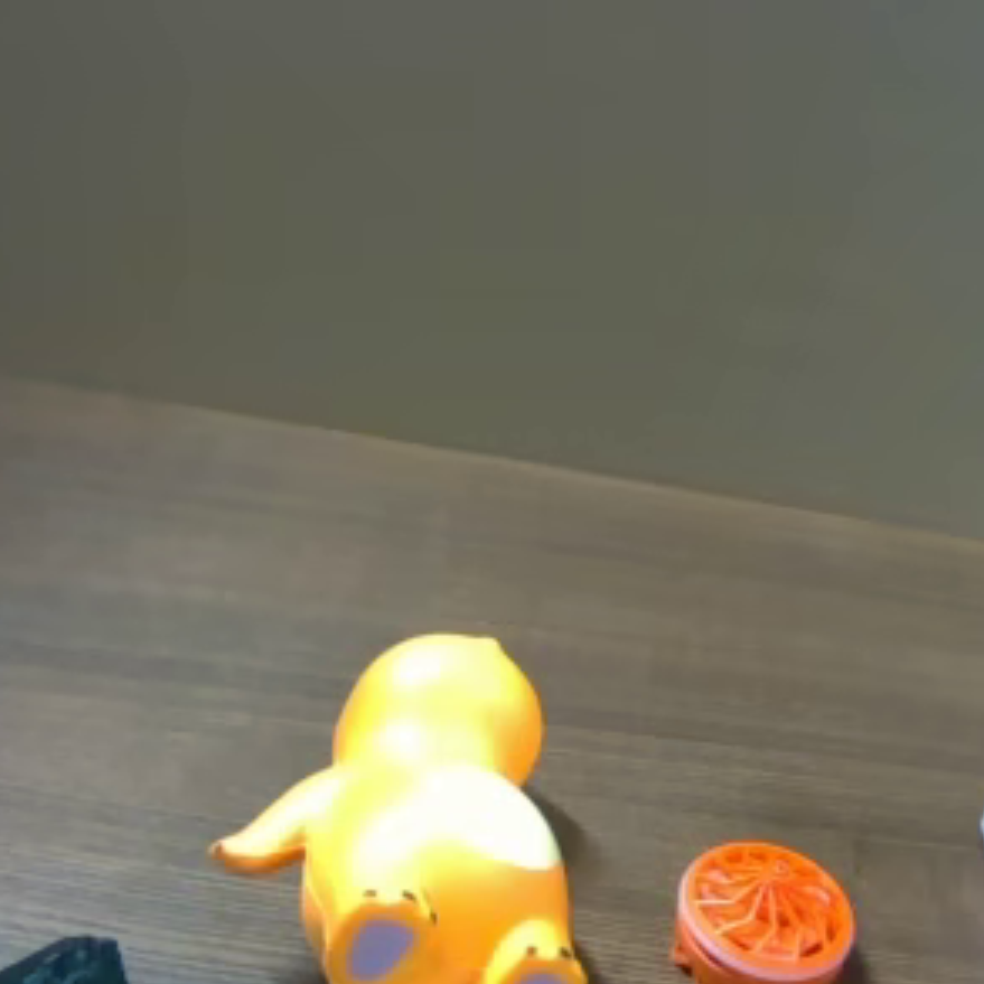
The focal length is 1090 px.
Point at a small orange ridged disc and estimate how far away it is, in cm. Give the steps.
Position in the image: (764, 945)
Edge pixels: (680, 892), (839, 972)
Apparent span = √((839 − 680)² + (972 − 892)²) = 178 px
Real span ≈ 5.0 cm
Depth = focal length × real span ÷ apparent span = 1090 × 5.0 ÷ 178 = 30.6 cm
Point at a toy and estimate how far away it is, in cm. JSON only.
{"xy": [411, 827], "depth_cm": 25.2}
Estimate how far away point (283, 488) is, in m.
0.547
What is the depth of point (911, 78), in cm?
52.0
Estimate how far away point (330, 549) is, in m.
0.501
